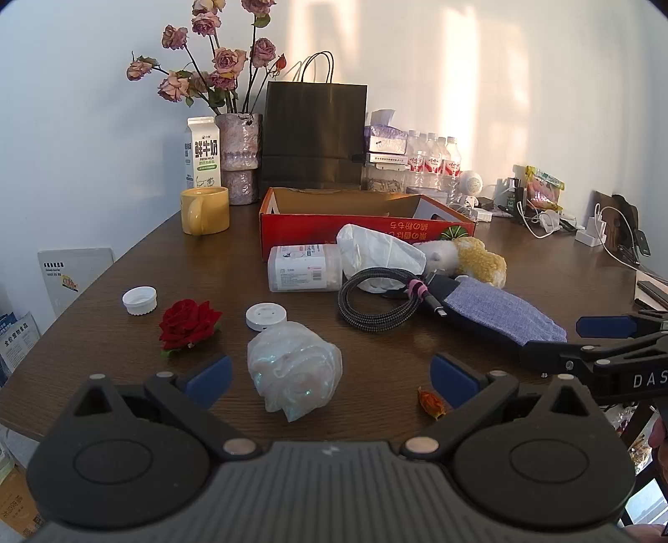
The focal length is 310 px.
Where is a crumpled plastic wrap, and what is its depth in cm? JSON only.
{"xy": [294, 371], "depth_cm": 17.2}
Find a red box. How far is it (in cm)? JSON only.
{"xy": [334, 227], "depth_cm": 42.2}
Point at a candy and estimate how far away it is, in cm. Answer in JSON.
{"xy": [432, 403], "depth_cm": 20.4}
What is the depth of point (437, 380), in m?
0.13
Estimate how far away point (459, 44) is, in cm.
70.9
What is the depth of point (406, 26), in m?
0.68
